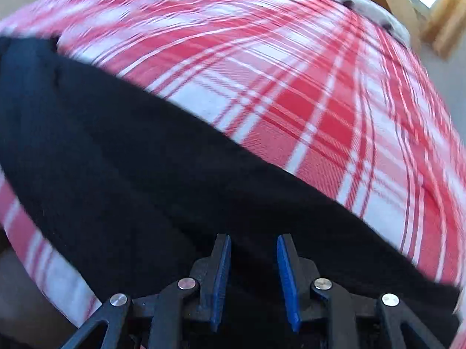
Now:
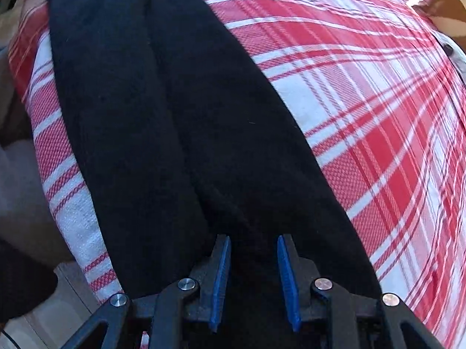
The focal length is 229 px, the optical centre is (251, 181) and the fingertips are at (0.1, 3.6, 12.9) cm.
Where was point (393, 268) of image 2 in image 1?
[370, 199]
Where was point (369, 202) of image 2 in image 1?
[306, 152]
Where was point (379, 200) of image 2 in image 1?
[317, 146]
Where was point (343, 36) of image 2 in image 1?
[229, 35]
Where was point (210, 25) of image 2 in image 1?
[105, 80]
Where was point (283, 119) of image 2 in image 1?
[189, 122]
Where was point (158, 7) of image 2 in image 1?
[65, 87]
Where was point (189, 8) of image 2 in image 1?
[86, 76]
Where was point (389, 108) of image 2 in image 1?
[295, 71]
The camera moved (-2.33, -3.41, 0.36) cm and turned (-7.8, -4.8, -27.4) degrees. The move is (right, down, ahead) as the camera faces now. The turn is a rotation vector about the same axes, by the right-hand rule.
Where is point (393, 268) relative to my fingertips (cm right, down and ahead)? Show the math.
Same point in image 1: (370, 199)
Lens distortion: too large to triangulate
Estimated depth ≈ 14.8 cm
Right of the camera ≈ 11.4 cm
Down from the camera ≈ 7.0 cm
Offset = (right, down, depth) − fingertips = (11.4, 7.0, 14.8) − (0.1, 3.6, 12.9) = (11.3, 3.4, 1.9) cm
Between the fingers? no
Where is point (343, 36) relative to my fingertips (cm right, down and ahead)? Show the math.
Same point in image 1: (229, 35)
Lens distortion: too large to triangulate
Estimated depth ≈ 22.8 cm
Right of the camera ≈ 11.6 cm
Down from the camera ≈ -18.2 cm
Offset = (right, down, depth) − fingertips = (11.6, -18.2, 22.8) − (0.1, 3.6, 12.9) = (11.5, -21.8, 9.9) cm
Between the fingers? no
